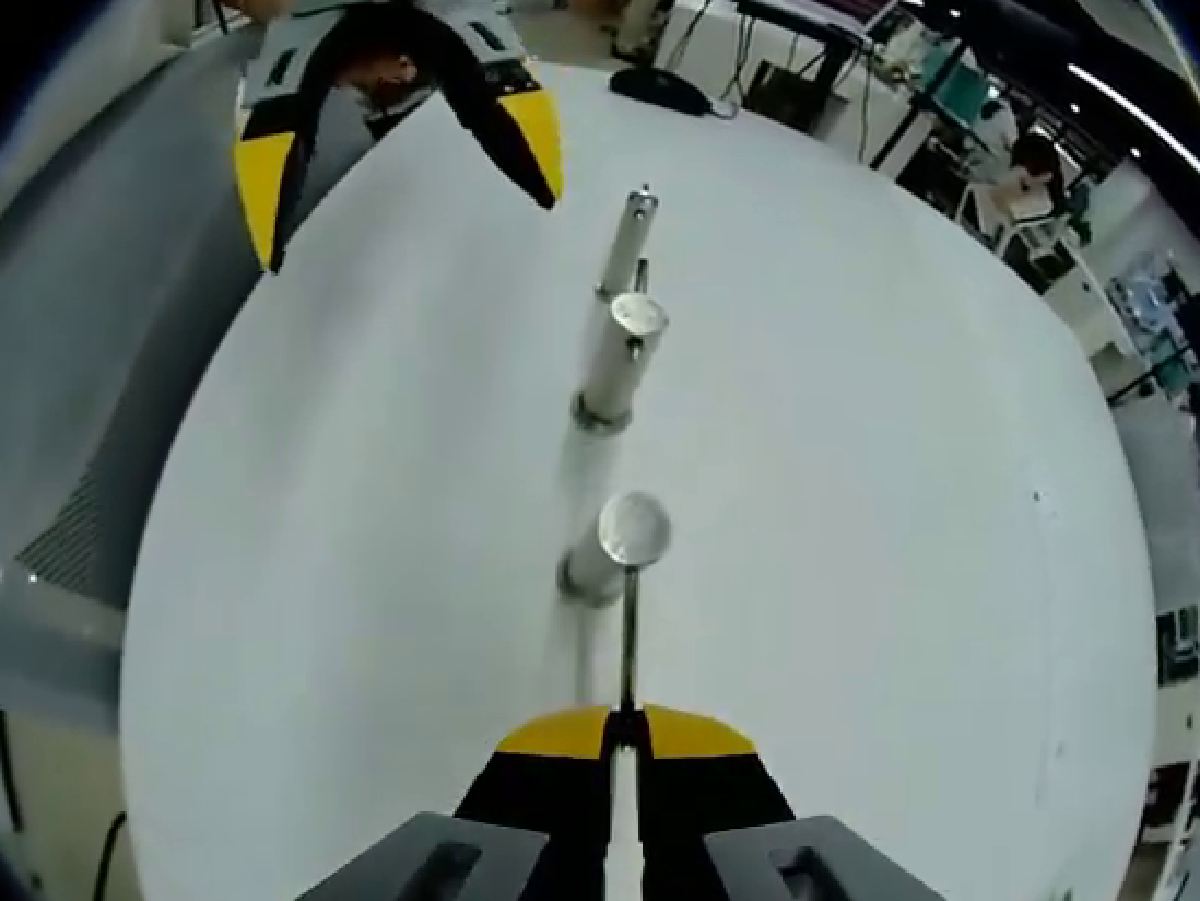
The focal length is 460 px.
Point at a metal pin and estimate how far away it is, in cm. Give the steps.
Position in the image: (626, 539)
Edges: (590, 528), (634, 572)
Size in the image = √((634 - 590)² + (572 - 528)²) = 62 px
True size ≈ 1.5 cm
Depth = focal length · true size / size in the image = 460 · 1.5 / 62 = 11.1 cm
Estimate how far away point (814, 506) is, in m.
0.208
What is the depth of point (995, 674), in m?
0.205
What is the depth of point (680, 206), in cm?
27.3
